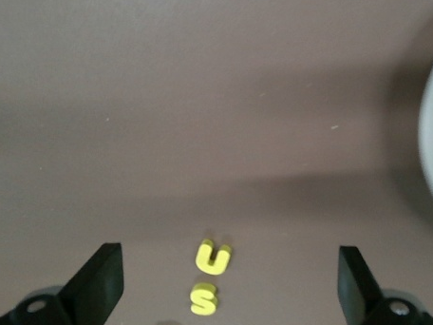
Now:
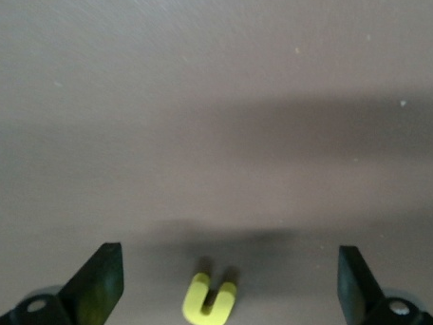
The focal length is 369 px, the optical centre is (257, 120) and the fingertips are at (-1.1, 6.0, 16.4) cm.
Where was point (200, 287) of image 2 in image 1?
[206, 248]
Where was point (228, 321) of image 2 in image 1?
[227, 270]
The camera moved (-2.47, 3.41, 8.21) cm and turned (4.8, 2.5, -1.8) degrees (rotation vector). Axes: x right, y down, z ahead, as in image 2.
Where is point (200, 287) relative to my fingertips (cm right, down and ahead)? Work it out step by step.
In image 1: (206, 248)
Lens distortion: small
Corrected for the turn = (206, 248) rotated by (-4.8, -2.5, 1.8) degrees = (183, 283)
Shift in x = 183 − 200 = -17 px
Pixels from centre = 183 − 257 = -74 px
Depth = (focal length × move right − pixels from centre × move ahead) ÷ shift = (369 × (-2.47) − (-74) × 8.21) ÷ (-17) = (-911.43 − (-607.54)) ÷ (-17) = -303.89 ÷ (-17) = 17.9 cm
Right of the camera = (x − centre x) × depth ÷ focal length = (200 − 257) × 17.9 ÷ 369 = -2.8 cm
Down from the camera = (y − centre y) × depth ÷ focal length = (287 − 120) × 17.9 ÷ 369 = 8.1 cm
Offset = (right, down, depth) − fingertips = (-2.8, 8.1, 17.9) − (-1.1, 6.0, 16.4) = (-1.7, 2.1, 1.5) cm
If I closed now, would that point be between the fingertips? no
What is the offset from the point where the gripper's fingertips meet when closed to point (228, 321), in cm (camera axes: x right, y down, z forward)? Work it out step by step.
In image 1: (227, 270)
Lens distortion: small
Corrected for the turn = (227, 270) rotated by (-4.8, -2.5, 1.8) degrees = (204, 307)
Shift in x = 204 − 228 = -24 px
Pixels from centre = 204 − 257 = -53 px
Depth = (focal length × move right − pixels from centre × move ahead) ÷ shift = (369 × (-2.47) − (-53) × 8.21) ÷ (-24) = (-911.43 − (-435.13)) ÷ (-24) = -476.3 ÷ (-24) = 19.8 cm
Right of the camera = (x − centre x) × depth ÷ focal length = (228 − 257) × 19.8 ÷ 369 = -1.6 cm
Down from the camera = (y − centre y) × depth ÷ focal length = (321 − 120) × 19.8 ÷ 369 = 10.8 cm
Offset = (right, down, depth) − fingertips = (-1.6, 10.8, 19.8) − (-1.1, 6.0, 16.4) = (-0.5, 4.8, 3.4) cm
If I closed now, would that point be between the fingertips? no
